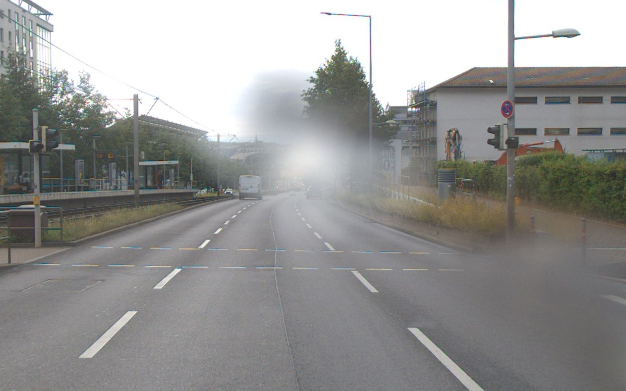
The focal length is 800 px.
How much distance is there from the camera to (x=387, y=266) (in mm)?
15692

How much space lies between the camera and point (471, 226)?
21.7m

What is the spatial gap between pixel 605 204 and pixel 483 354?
2274 centimetres

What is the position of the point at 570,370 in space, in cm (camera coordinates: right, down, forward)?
(221, 143, 698)

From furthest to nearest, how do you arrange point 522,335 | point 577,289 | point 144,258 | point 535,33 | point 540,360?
point 535,33
point 144,258
point 577,289
point 522,335
point 540,360

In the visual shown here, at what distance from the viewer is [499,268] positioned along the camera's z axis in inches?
605

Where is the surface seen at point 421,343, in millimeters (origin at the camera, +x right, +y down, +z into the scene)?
(1068, 1397, 7977)

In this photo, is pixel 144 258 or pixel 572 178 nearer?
pixel 144 258

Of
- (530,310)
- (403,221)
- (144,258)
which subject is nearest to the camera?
(530,310)

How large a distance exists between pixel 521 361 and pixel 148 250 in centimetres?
1263

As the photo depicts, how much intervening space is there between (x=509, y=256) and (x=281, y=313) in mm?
9584

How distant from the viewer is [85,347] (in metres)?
7.52

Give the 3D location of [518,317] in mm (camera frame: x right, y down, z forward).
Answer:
(2475, 1403, 9776)

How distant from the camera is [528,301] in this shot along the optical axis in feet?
36.9

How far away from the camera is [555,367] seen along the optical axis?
23.2 ft

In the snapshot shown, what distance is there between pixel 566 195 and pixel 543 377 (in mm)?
27398

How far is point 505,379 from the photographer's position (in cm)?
652

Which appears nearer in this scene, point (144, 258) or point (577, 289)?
point (577, 289)

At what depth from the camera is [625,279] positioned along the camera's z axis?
13576 mm

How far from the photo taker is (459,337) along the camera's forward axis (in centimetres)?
833

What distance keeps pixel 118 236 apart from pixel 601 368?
57.2 feet

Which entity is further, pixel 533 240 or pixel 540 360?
pixel 533 240

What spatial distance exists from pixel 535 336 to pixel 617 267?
23.7 feet
